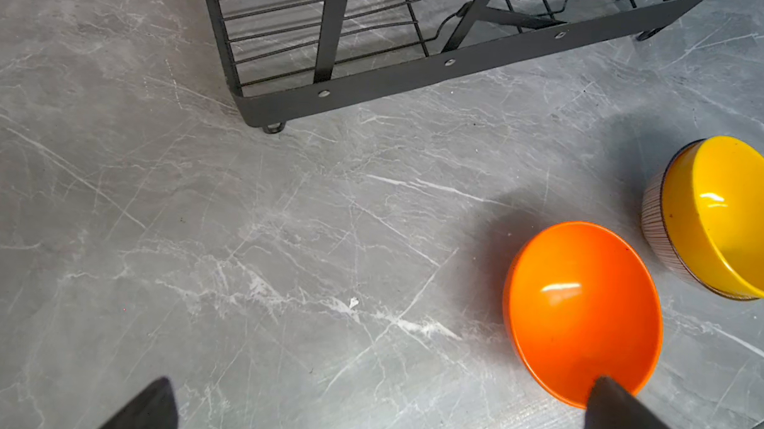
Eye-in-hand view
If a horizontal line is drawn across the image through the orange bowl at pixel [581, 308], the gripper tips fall below it.
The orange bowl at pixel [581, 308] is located 27.4 cm from the end effector's fingertips.
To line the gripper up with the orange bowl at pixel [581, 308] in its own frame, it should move 14.7 cm right and 14.9 cm down.
